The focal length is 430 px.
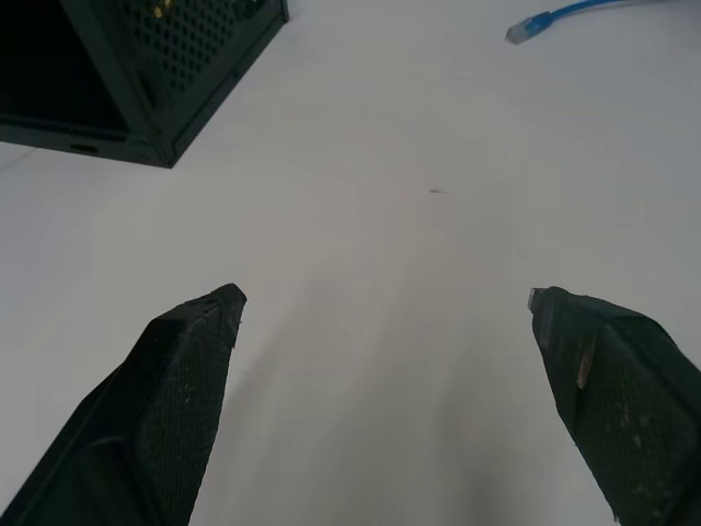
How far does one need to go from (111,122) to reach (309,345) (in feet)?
0.53

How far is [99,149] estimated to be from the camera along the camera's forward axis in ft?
0.78

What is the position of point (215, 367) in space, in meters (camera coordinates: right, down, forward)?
(-0.027, 0.021, 0.086)

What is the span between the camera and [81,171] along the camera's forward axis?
23.6 centimetres

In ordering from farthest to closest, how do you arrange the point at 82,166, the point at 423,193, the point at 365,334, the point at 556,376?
the point at 82,166 > the point at 423,193 > the point at 365,334 > the point at 556,376

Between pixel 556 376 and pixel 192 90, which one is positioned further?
pixel 192 90

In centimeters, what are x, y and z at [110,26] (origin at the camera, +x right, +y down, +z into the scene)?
(-10.1, -10.0, 18.0)

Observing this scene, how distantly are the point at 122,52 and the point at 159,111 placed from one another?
3.3cm

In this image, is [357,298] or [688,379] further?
[357,298]

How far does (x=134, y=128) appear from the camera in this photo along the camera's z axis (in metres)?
0.22

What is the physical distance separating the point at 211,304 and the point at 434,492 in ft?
0.28

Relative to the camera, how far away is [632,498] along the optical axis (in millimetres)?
65

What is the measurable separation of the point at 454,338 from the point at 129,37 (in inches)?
7.51

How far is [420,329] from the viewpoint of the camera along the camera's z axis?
0.16 metres

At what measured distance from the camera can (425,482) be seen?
0.12 meters

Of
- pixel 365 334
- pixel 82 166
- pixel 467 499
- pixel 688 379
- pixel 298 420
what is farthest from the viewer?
pixel 82 166

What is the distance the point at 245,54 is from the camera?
287mm

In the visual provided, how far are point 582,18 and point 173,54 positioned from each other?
0.913 feet

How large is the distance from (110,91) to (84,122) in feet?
0.11

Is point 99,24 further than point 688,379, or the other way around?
point 99,24

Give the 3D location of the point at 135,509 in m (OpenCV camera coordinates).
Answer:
(-0.030, 0.034, 0.058)

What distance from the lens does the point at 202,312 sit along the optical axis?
8.1cm

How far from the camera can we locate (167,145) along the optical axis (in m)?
0.23
